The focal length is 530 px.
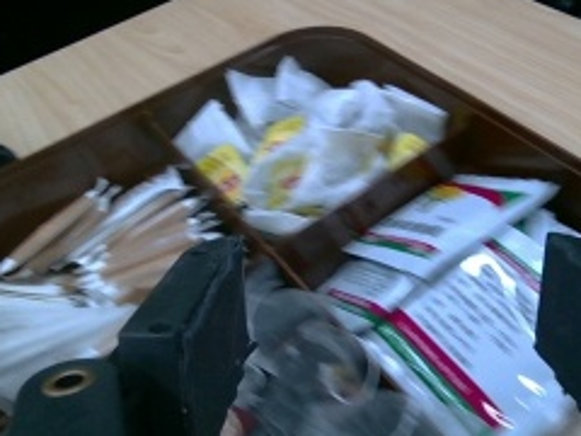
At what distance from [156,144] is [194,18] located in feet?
0.72

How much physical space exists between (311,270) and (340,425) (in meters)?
0.09

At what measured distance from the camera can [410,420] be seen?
165 millimetres

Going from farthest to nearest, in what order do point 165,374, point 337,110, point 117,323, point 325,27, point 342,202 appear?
1. point 325,27
2. point 337,110
3. point 342,202
4. point 117,323
5. point 165,374

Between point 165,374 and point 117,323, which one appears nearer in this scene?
point 165,374

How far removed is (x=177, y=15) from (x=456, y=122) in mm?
319

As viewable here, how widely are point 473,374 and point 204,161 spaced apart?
18.2 centimetres

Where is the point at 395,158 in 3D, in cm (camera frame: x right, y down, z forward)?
(5.7, -3.2, 27.7)

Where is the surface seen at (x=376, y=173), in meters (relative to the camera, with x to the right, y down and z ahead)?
(0.041, -0.021, 0.247)

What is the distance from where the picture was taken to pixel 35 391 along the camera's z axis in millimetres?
66

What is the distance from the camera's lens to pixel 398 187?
25.7 centimetres

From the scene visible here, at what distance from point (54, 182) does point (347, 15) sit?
28.0cm

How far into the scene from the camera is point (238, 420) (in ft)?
0.59

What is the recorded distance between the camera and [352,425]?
169 millimetres

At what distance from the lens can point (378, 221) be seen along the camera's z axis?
0.26 m

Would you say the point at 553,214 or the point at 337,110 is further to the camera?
the point at 337,110

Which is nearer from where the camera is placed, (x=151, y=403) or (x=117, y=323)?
(x=151, y=403)

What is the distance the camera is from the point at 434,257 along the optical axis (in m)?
0.21

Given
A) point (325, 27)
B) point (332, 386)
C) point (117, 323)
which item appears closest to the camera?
point (332, 386)

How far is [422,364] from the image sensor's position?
0.618 feet

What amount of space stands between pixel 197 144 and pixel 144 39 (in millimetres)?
214

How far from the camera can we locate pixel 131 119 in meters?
0.30

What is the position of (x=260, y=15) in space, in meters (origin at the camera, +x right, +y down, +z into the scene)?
(-0.025, -0.177, 0.470)
